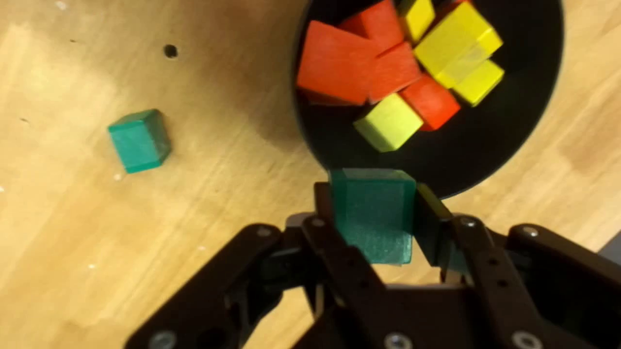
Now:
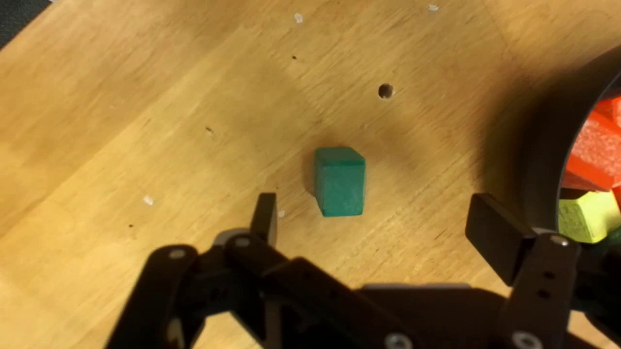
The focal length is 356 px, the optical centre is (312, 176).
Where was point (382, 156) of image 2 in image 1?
[190, 109]
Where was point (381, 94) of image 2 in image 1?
[168, 54]
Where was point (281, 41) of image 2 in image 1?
[54, 29]
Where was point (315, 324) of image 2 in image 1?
on the gripper
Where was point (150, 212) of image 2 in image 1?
[5, 197]
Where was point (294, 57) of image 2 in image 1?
[72, 40]
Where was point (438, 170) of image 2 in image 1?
[248, 111]
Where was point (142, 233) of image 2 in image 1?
[6, 216]
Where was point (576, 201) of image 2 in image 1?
[367, 118]
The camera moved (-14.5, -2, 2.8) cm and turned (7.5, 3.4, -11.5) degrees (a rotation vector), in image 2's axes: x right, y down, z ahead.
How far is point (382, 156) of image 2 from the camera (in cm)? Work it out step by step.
Same point in image 1: (190, 109)
Lens distortion: small
With the camera's turn undone = (190, 109) rotated by (-7.5, -3.4, 11.5) degrees = (180, 130)
Shift in x = 180 - 382 = -202 px
Pixels from centre = 180 - 312 = -132 px
Depth = (focal length × move right - pixels from centre × move ahead) / shift = (356 × (-14.5) - (-132) × 2.8) / (-202) = (-5162 - (-369.6)) / (-202) = -4792.4 / (-202) = 23.7 cm
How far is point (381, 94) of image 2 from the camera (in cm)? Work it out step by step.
Same point in image 1: (168, 54)
Lens distortion: small
With the camera's turn undone = (168, 54) rotated by (-7.5, -3.4, 11.5) degrees = (172, 74)
Shift in x = 172 - 381 = -209 px
Pixels from centre = 172 - 312 = -140 px
Depth = (focal length × move right - pixels from centre × move ahead) / shift = (356 × (-14.5) - (-140) × 2.8) / (-209) = (-5162 - (-392)) / (-209) = -4770 / (-209) = 22.8 cm
